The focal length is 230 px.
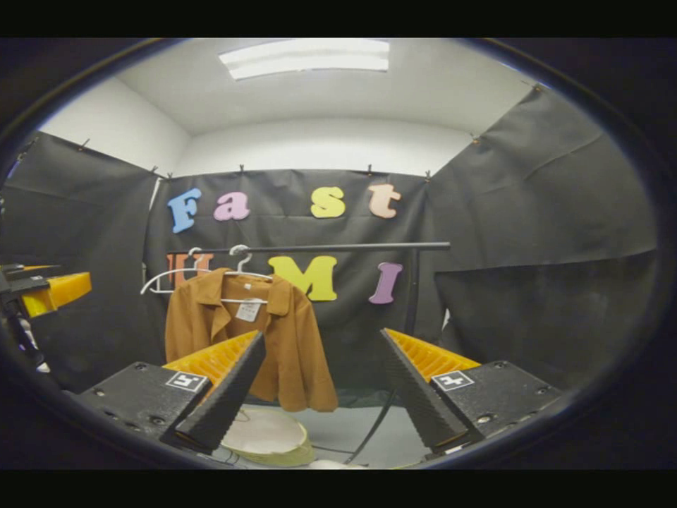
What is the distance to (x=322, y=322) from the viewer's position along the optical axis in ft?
3.650

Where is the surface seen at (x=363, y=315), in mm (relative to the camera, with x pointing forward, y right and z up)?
(1158, 139, -375)

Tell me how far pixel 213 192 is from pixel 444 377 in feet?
4.804

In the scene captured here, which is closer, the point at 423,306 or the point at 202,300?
the point at 202,300

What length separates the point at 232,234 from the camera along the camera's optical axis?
44.72 inches

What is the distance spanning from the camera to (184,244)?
107.5 cm

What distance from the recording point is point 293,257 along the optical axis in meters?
1.156

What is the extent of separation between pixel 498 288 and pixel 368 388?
3.242ft

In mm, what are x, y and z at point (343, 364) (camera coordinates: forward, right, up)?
(1135, 42, -712)

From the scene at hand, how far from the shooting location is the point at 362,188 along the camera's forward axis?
1408 millimetres

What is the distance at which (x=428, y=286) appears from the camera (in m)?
1.114

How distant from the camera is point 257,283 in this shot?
58.9 centimetres

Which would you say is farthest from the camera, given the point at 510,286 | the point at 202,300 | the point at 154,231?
the point at 154,231

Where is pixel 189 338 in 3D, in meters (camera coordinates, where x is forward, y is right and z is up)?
(0.461, -0.394, -0.256)

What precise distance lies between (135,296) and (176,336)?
72.1 centimetres

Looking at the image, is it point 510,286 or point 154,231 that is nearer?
point 510,286

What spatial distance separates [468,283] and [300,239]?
0.896 m

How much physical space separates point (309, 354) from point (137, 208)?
131.0 centimetres

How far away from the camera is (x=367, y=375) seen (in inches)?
45.22

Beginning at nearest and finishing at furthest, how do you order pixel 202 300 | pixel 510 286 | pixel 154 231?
pixel 202 300 < pixel 510 286 < pixel 154 231

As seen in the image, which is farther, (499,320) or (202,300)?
(499,320)

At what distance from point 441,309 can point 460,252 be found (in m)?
0.359

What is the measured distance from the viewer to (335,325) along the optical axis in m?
1.130
